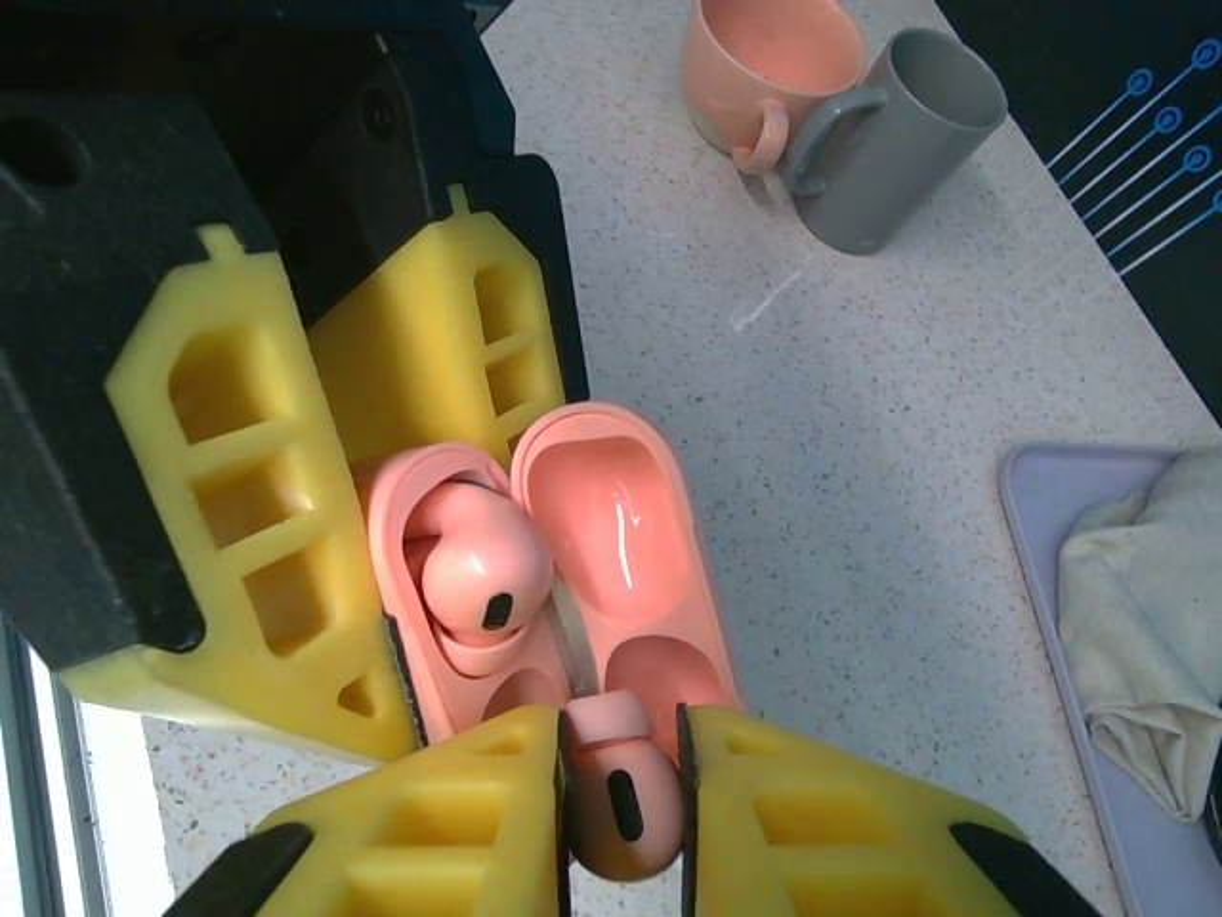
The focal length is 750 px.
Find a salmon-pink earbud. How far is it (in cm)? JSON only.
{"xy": [485, 581], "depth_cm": 8.2}
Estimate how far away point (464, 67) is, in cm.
9.3
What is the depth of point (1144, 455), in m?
0.510
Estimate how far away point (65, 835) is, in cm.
27.4
